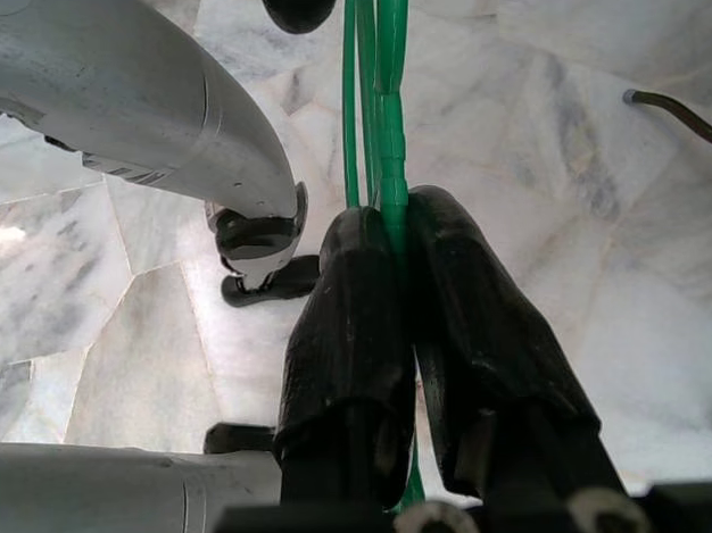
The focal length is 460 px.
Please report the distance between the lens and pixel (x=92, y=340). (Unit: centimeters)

approximately 78.4 centimeters

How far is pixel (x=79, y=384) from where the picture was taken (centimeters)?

approximately 76.3 centimeters

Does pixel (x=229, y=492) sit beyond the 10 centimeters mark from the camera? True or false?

true

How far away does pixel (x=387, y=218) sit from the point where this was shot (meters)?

approximately 0.082 meters

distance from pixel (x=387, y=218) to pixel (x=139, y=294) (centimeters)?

approximately 82.1 centimeters

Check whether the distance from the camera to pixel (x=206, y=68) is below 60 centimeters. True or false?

true

